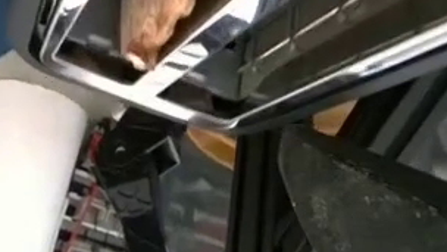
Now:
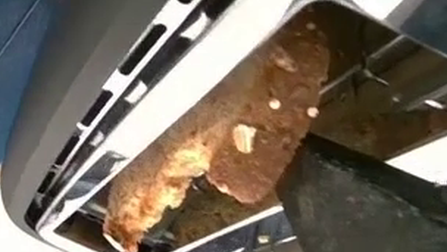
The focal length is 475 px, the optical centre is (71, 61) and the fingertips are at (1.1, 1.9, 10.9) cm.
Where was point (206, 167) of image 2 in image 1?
out of view
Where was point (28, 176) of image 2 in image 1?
[26, 2]
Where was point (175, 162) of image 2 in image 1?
out of view
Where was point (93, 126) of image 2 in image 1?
out of view
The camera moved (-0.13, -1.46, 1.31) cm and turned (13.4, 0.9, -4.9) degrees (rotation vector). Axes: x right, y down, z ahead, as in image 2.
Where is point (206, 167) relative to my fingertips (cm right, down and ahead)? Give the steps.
In image 1: out of view, so can't triangulate
Depth by eye ≈ 10.3 cm
Right of the camera = (x − centre x) × depth ÷ focal length = (206 − 71) × 10.3 ÷ 475 = 2.9 cm
Down from the camera = (y − centre y) × depth ÷ focal length = (167 − 61) × 10.3 ÷ 475 = 2.3 cm
From the fingertips = (right, down, depth) − fingertips = (2.9, 2.3, 10.3) − (1.1, 1.9, 10.9) = (1.8, 0.4, -0.6) cm
Between the fingers? yes
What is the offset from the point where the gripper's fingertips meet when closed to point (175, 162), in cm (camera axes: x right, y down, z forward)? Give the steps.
In image 1: out of view, so can't triangulate
Depth by eye ≈ 10.7 cm
Right of the camera = (x − centre x) × depth ÷ focal length = (175 − 71) × 10.7 ÷ 475 = 2.3 cm
Down from the camera = (y − centre y) × depth ÷ focal length = (162 − 61) × 10.7 ÷ 475 = 2.3 cm
From the fingertips = (right, down, depth) − fingertips = (2.3, 2.3, 10.7) − (1.1, 1.9, 10.9) = (1.2, 0.4, -0.2) cm
Between the fingers? yes
